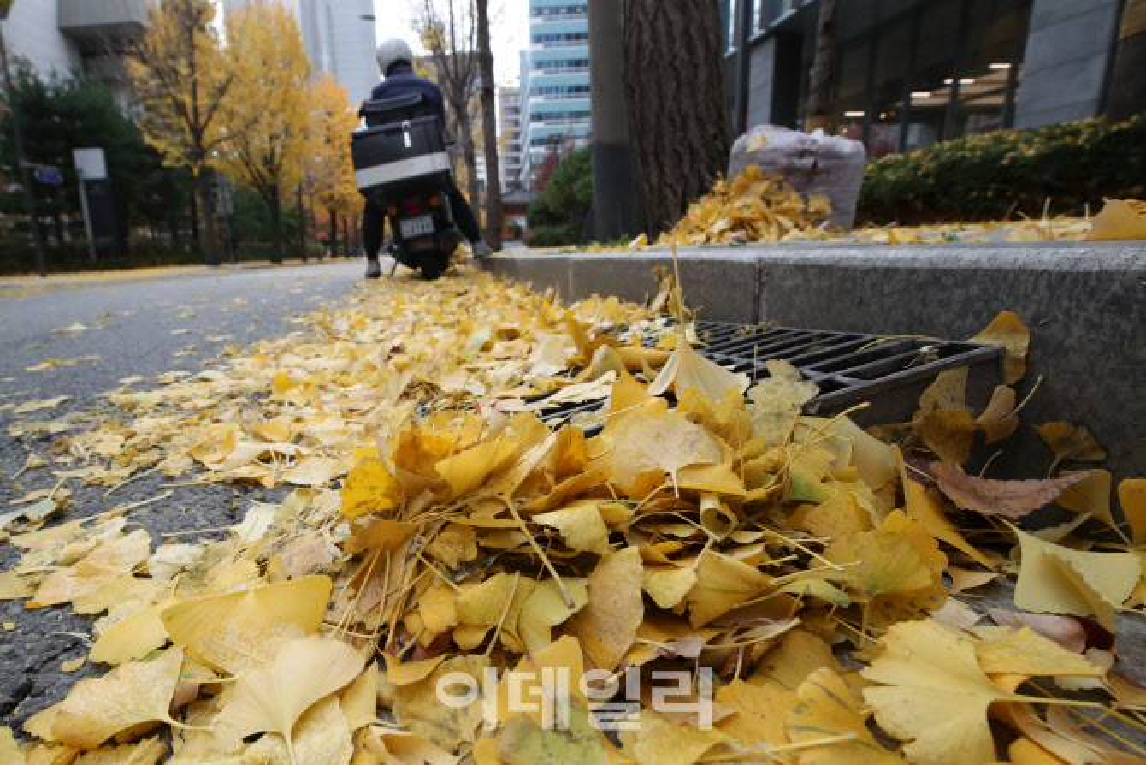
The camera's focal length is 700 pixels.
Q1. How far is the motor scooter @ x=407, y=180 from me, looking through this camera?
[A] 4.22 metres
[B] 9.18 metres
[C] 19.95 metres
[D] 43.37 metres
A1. A

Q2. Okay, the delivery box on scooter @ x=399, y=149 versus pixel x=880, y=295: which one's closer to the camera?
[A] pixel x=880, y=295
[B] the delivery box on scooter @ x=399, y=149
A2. A

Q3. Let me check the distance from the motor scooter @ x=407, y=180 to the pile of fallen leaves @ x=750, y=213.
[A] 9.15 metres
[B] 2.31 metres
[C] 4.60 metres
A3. B

